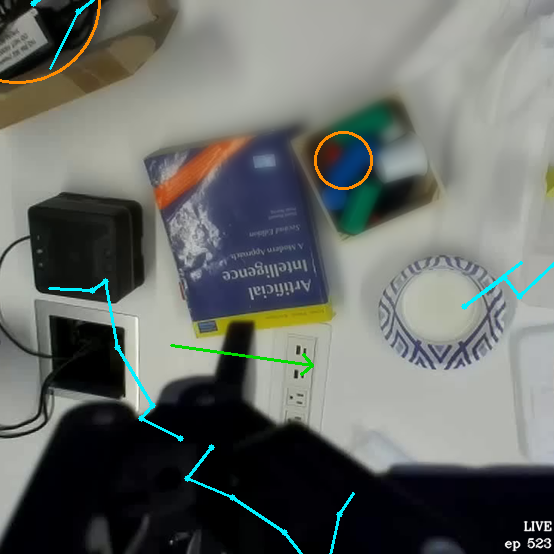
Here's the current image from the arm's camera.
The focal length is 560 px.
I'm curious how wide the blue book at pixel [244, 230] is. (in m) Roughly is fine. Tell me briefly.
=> roughly 0.18 metres
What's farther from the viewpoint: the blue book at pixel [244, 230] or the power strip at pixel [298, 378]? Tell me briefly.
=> That's the power strip.
